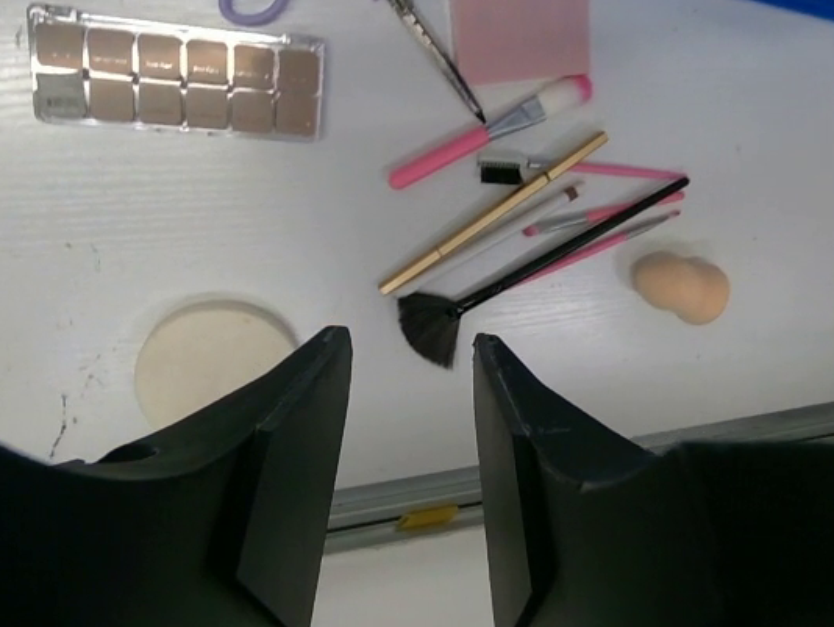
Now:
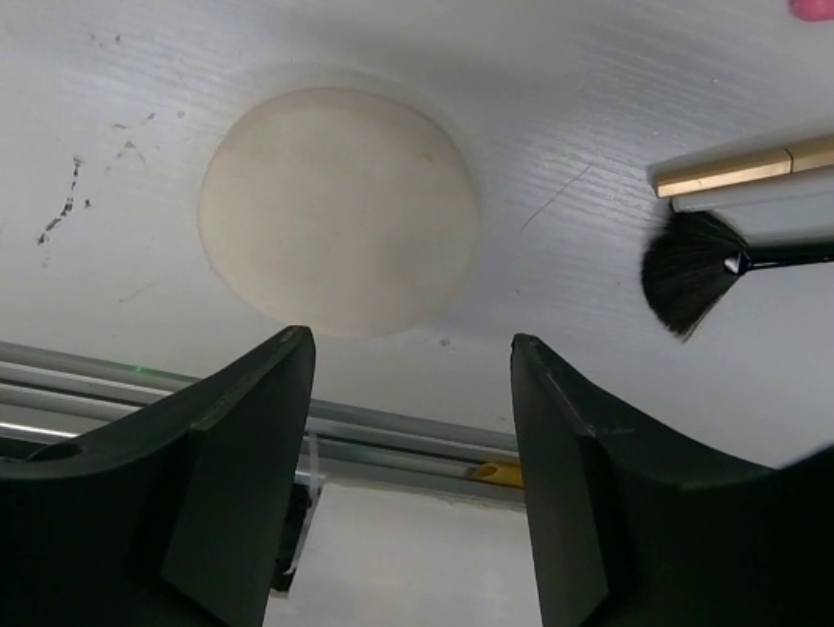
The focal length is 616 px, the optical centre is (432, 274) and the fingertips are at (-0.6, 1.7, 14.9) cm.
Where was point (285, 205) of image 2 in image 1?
[183, 374]
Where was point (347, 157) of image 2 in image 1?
[207, 335]
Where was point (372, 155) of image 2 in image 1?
[219, 330]
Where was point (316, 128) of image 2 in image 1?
[186, 326]
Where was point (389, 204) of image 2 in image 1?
[238, 351]
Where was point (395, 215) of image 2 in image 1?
[244, 356]
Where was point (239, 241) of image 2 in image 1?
[165, 405]
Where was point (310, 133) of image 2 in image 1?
[184, 330]
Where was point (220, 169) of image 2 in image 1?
[143, 368]
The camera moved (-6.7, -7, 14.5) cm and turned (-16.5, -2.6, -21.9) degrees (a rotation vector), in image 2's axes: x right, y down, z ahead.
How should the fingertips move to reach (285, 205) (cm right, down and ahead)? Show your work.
Same point in image 1: (183, 374)
Lens distortion: small
With the camera's turn undone = (183, 374) rotated by (16.5, 2.6, 21.9) degrees = (225, 104)
Disparity in y = 104 − 205 = -101 px
Pixels from centre = 104 − 274 = -170 px
Depth = (focal length × move down − pixels from centre × move ahead) ÷ disparity = (616 × (-7) − (-170) × 14.5) ÷ (-101) = (-4312 − (-2465)) ÷ (-101) = -1847 ÷ (-101) = 18.3 cm
Right of the camera = (x − centre x) × depth ÷ focal length = (285 − 432) × 18.3 ÷ 616 = -4.4 cm
Down from the camera = (y − centre y) × depth ÷ focal length = (205 − 274) × 18.3 ÷ 616 = -2.0 cm
From the fingertips = (right, down, depth) − fingertips = (-4.4, -2.0, 18.3) − (-0.6, 1.7, 14.9) = (-3.8, -3.7, 3.4) cm
Between the fingers? no
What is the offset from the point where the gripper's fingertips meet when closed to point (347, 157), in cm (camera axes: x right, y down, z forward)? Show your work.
Same point in image 1: (207, 335)
Lens distortion: small
With the camera's turn undone = (207, 335) rotated by (16.5, 2.6, 21.9) degrees = (258, 75)
Disparity in x = 258 − 347 = -89 px
Pixels from centre = 258 − 432 = -174 px
Depth = (focal length × move right − pixels from centre × move ahead) ÷ disparity = (616 × (-6.7) − (-174) × 14.5) ÷ (-89) = (-4127.2 − (-2523)) ÷ (-89) = -1604.2 ÷ (-89) = 18.0 cm
Right of the camera = (x − centre x) × depth ÷ focal length = (347 − 432) × 18.0 ÷ 616 = -2.5 cm
Down from the camera = (y − centre y) × depth ÷ focal length = (157 − 274) × 18.0 ÷ 616 = -3.4 cm
From the fingertips = (right, down, depth) − fingertips = (-2.5, -3.4, 18.0) − (-0.6, 1.7, 14.9) = (-1.9, -5.1, 3.1) cm
Between the fingers? no
